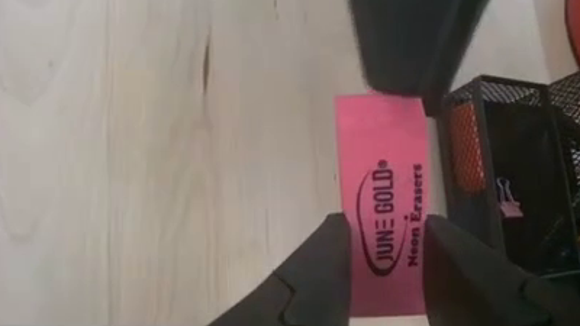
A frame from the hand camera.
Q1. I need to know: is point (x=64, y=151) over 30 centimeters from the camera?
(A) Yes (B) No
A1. (B)

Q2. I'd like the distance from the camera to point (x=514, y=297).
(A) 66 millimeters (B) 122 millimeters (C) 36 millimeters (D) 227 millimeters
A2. (A)

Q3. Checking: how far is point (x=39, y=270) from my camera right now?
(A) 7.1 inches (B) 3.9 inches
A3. (A)

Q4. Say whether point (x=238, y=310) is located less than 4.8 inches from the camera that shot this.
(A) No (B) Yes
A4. (B)

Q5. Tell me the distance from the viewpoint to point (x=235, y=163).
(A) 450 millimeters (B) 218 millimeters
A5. (B)

